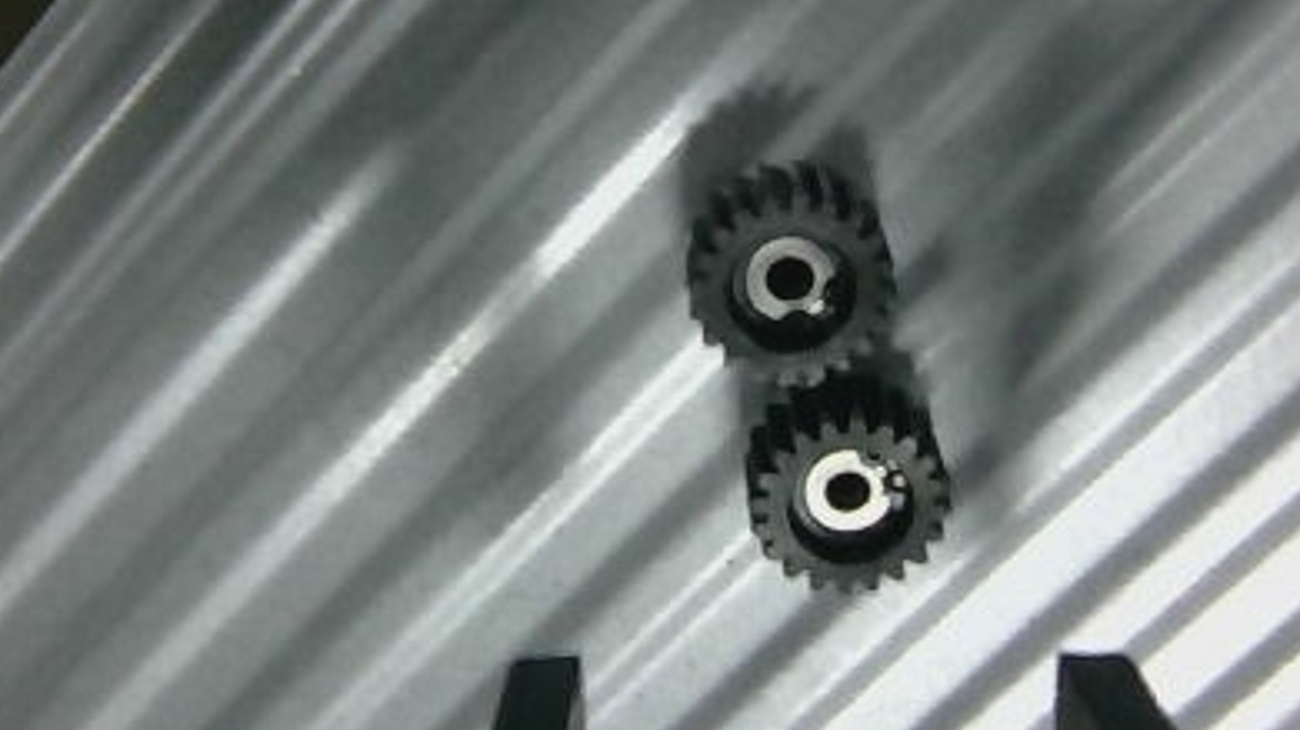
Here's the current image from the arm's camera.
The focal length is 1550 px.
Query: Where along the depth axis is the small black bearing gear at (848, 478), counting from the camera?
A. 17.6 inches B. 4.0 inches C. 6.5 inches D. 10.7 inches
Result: C
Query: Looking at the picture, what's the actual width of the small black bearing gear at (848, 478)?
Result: 0.8 inches.
